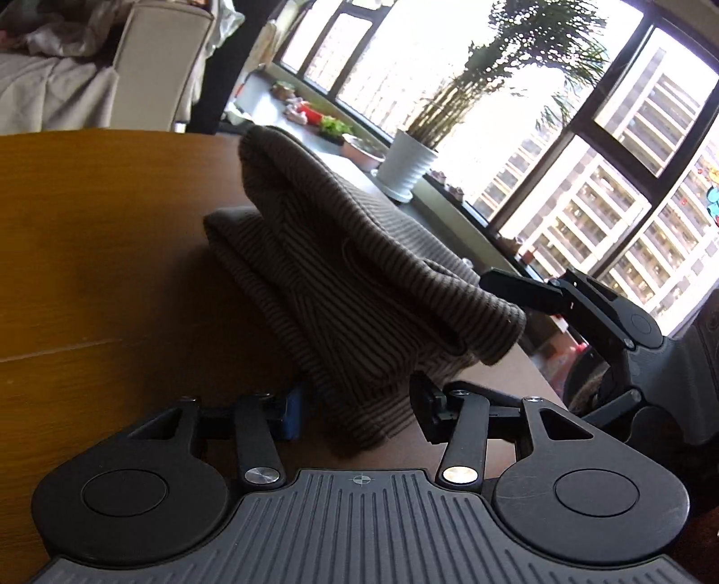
[request] Is the spot at column 435, row 397 nearer the camera than the spot at column 230, row 107, or is it the reverse?
[reply] The spot at column 435, row 397.
[request] What distance separates the spot at column 359, row 160 from the camera?
[reply] About 87.5 in.
[request] How far away from the viewer does the worktop @ column 90, row 251 sit?
[reply] About 6.1 in.
